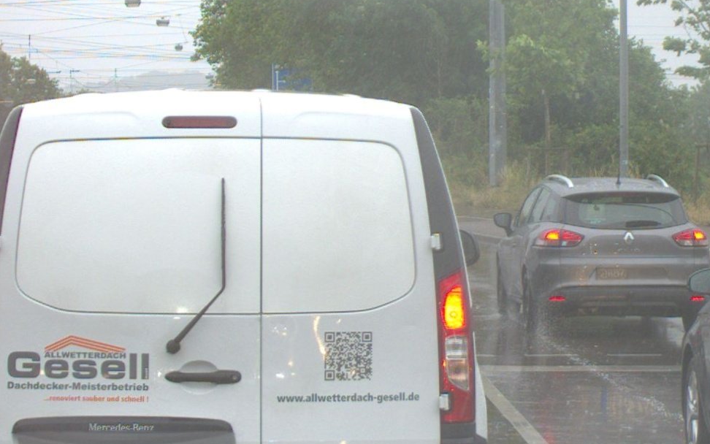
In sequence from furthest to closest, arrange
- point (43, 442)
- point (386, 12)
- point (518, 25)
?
point (386, 12) → point (518, 25) → point (43, 442)

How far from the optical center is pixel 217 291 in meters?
7.62

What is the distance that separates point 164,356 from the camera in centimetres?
762

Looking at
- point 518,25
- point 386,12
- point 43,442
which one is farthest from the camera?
point 386,12

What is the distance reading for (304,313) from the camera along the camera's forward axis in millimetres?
7623

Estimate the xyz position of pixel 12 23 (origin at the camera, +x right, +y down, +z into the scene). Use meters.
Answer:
(-1.04, -0.60, 7.62)

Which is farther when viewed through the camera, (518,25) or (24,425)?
(518,25)

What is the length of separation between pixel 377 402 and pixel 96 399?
86 centimetres

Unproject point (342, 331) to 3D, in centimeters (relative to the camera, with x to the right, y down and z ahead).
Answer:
(-4, 33, 763)

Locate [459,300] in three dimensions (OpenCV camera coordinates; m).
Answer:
(0.32, 0.24, 7.70)

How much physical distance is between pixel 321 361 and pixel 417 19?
69.1 m

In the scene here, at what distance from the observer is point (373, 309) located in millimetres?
7669

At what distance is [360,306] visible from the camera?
25.0ft

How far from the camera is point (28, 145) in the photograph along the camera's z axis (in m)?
7.68

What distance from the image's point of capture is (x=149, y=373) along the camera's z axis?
7.61 meters

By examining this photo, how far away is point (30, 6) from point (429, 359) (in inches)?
64.5

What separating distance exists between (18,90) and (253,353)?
1071mm

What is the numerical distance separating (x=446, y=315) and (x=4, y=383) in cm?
137

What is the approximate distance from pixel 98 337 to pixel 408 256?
98 cm

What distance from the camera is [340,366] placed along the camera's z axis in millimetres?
7623

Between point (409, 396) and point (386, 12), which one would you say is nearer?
point (409, 396)

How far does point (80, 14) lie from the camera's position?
759 centimetres
